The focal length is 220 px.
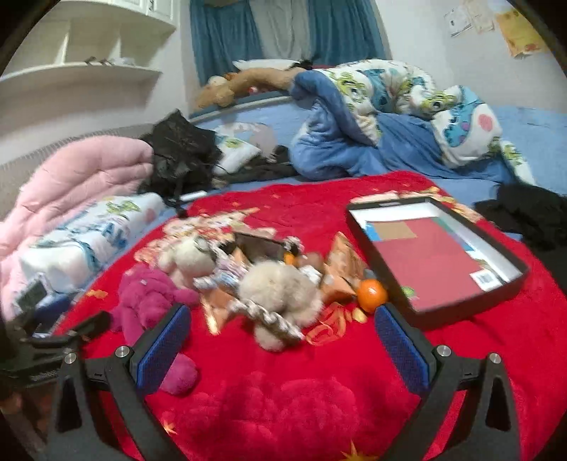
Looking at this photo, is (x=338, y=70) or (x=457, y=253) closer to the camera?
(x=457, y=253)

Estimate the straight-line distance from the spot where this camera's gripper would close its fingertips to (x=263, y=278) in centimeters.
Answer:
9.0

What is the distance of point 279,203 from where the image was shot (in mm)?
671

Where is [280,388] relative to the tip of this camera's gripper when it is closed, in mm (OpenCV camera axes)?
(-3, 94, 33)

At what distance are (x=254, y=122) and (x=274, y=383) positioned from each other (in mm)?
1469

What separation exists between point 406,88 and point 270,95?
32.77 inches

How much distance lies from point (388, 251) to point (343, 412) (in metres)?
0.250

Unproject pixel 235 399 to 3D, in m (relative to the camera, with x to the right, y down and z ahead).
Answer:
(-0.041, 0.140, 0.152)

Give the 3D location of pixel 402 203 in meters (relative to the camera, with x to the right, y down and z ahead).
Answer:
(0.267, -0.084, 0.430)

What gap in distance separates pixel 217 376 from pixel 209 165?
1191mm

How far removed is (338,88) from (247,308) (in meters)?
0.910

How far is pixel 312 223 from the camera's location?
1.615ft

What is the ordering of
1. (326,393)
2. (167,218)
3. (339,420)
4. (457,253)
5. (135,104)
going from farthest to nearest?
(135,104), (167,218), (457,253), (326,393), (339,420)

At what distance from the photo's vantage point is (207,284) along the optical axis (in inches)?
9.67

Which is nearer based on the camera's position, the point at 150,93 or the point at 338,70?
the point at 338,70

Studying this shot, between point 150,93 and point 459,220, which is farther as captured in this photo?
point 150,93

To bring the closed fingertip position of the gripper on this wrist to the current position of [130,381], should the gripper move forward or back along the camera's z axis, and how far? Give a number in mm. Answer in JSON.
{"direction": "back", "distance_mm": 82}

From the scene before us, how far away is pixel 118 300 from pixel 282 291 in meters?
0.312

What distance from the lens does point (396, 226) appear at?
1.254 ft

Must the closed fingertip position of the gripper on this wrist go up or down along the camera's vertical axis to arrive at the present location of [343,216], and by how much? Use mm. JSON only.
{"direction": "up", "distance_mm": 93}

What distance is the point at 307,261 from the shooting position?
0.313 metres

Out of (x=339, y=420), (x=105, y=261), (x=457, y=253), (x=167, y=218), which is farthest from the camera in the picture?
(x=167, y=218)

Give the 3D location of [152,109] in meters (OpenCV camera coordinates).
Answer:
(-1.075, -1.091, 1.330)

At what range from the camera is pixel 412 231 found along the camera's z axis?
14.00 inches

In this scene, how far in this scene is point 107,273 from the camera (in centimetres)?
38.7

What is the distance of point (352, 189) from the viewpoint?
2.212 feet

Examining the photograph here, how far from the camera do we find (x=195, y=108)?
4.396ft
